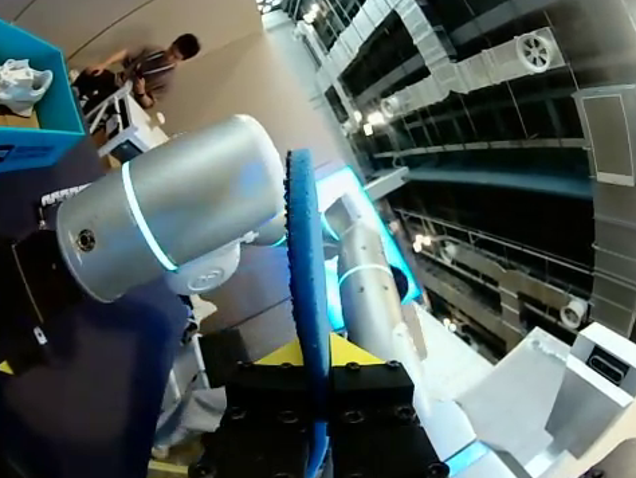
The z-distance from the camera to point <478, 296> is 508 centimetres.
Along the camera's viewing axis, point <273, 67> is 210 centimetres out.
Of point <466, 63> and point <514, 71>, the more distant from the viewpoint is point <466, 63>.
